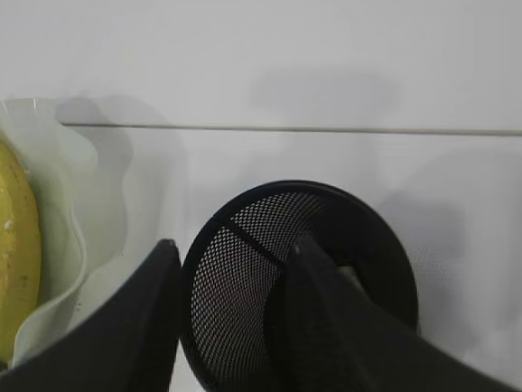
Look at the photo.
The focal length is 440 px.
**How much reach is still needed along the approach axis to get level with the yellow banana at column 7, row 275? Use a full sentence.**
The approach depth from the fingertips to the yellow banana at column 7, row 275 is about 13 cm.

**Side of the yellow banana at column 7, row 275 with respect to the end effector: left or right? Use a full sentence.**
The side of the gripper that the yellow banana at column 7, row 275 is on is the left.

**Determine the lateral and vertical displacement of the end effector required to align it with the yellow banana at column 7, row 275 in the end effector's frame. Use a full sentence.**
It's 14 cm left and 11 cm down in the gripper's frame.

